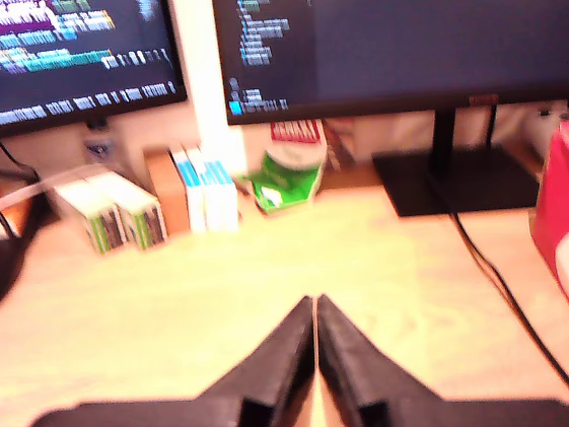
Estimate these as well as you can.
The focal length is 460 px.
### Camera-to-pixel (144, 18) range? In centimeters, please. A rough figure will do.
about 50 cm

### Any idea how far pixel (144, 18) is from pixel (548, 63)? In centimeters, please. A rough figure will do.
about 43 cm

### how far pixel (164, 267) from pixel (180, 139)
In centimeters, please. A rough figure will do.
about 22 cm

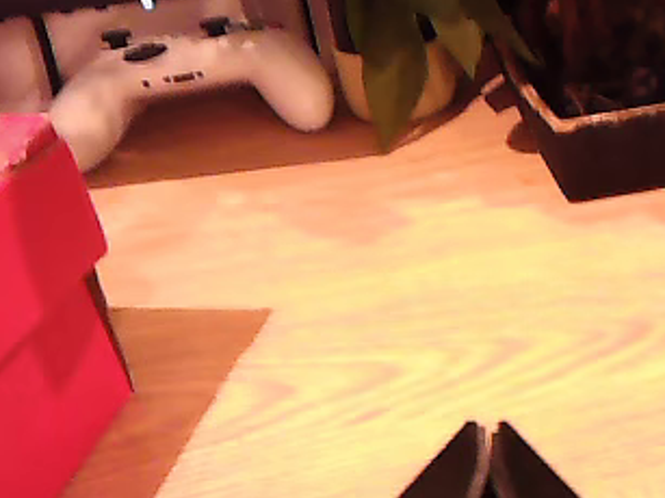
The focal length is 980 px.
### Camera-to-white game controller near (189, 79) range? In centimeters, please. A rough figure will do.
about 57 cm

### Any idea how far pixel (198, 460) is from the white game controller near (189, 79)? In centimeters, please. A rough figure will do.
about 28 cm

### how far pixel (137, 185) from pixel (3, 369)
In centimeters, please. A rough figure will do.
about 25 cm

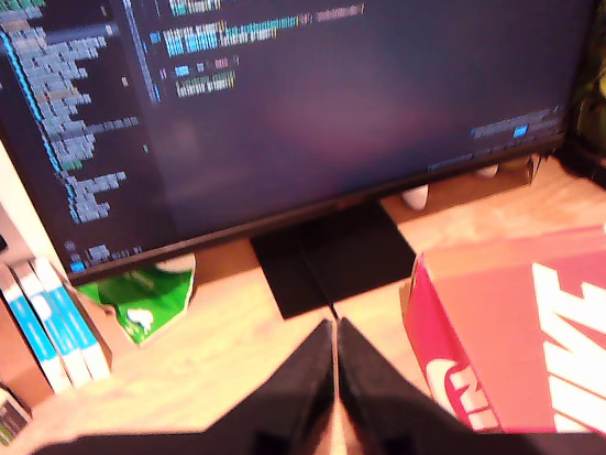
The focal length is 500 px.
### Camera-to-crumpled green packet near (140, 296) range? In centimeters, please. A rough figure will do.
about 58 cm

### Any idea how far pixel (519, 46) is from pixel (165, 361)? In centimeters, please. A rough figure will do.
about 48 cm

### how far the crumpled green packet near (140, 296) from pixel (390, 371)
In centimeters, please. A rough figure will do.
about 52 cm

